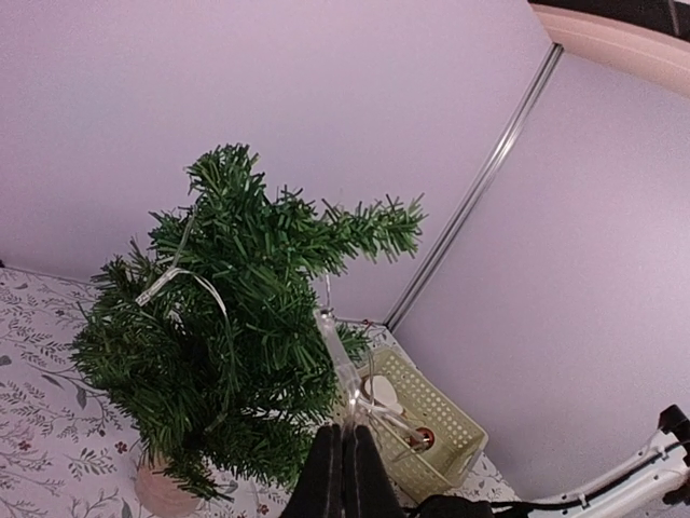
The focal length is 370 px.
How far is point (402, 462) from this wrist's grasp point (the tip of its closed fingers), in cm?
51.7

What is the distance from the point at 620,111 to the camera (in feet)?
2.131

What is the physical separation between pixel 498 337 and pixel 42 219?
0.985 m

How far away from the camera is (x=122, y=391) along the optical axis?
19.1 centimetres

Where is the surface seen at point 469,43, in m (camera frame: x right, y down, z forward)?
(0.277, -0.456, 0.676)

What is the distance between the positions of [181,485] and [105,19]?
0.574 metres

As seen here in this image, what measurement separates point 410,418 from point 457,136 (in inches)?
25.25

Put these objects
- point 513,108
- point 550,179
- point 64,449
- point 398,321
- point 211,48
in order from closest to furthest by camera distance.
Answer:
point 64,449, point 211,48, point 550,179, point 513,108, point 398,321

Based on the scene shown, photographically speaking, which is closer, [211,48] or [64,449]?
[64,449]

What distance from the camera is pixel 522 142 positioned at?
85.5 centimetres

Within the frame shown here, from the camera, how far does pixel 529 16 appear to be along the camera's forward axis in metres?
0.696

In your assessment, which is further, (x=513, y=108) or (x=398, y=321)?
(x=398, y=321)

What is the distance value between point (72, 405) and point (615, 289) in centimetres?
96.9

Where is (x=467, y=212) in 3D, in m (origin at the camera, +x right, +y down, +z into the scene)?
(0.336, -0.113, 0.941)

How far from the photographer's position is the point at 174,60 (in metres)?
0.467

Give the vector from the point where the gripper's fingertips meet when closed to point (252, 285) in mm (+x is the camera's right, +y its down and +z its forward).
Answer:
(-48, -35, 101)

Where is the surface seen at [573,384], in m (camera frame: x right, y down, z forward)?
(0.499, 0.281, 0.652)

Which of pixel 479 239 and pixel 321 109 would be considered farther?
pixel 479 239

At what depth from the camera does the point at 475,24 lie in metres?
0.654

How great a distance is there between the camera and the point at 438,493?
1.585ft

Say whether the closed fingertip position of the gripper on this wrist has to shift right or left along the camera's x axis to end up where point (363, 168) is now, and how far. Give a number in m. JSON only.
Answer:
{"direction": "right", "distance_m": 0.045}

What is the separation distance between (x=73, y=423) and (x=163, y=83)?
0.498 meters

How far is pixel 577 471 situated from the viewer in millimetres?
584

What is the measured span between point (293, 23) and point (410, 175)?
42.4 cm

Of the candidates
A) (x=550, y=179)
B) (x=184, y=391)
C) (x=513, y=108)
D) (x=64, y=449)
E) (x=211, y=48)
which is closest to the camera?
(x=184, y=391)

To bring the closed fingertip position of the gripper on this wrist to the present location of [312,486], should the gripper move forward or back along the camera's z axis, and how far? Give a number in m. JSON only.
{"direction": "back", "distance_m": 0.030}

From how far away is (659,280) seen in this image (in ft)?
1.805
